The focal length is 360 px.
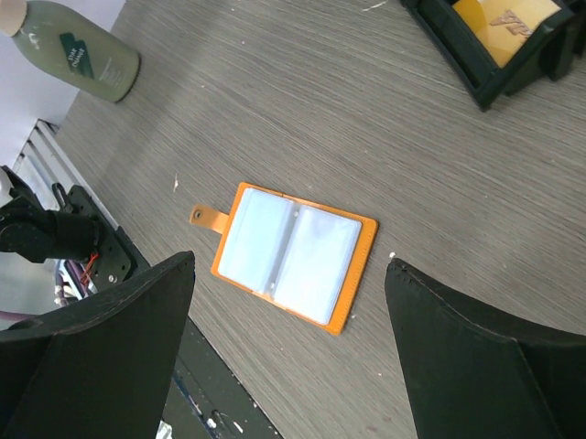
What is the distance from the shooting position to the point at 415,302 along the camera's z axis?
112 mm

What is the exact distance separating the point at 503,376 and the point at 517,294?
21.9cm

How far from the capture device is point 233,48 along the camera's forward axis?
16.86 inches

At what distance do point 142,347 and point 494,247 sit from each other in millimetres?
248

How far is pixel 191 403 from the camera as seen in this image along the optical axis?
0.371m

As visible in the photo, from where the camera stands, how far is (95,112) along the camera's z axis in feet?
1.828

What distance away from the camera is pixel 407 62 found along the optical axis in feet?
1.037

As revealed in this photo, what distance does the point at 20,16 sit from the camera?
0.397 metres

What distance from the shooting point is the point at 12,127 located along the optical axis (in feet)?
2.063

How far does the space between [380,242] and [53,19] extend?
451 millimetres

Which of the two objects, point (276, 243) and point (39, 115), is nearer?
point (276, 243)

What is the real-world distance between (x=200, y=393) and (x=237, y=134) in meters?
0.280

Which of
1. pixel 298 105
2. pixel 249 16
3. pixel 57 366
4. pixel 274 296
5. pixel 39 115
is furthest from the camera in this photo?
pixel 39 115

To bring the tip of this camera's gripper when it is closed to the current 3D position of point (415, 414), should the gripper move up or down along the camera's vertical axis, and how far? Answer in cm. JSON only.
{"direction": "down", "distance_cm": 4.4}

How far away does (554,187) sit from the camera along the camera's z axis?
248 millimetres

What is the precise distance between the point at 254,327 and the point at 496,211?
0.237m

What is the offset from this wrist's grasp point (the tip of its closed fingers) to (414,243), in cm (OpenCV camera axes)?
(9.9, 0.2, 13.9)

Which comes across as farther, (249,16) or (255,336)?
(249,16)

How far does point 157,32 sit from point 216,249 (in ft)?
1.120

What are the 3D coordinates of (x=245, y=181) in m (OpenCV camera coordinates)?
(-0.052, -0.040, 0.385)

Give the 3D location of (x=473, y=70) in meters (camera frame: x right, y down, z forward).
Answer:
(0.129, -0.107, 0.255)

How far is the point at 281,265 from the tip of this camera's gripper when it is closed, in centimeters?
18.8

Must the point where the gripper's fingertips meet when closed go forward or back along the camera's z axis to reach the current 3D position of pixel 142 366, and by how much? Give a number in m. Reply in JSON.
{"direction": "back", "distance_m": 0.049}

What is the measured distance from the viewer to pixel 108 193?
50.7 centimetres

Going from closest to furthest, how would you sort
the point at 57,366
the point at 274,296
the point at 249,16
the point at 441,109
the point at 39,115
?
1. the point at 57,366
2. the point at 441,109
3. the point at 274,296
4. the point at 249,16
5. the point at 39,115

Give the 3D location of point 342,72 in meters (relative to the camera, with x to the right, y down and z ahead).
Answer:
(0.047, -0.143, 0.347)

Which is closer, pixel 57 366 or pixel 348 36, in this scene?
pixel 57 366
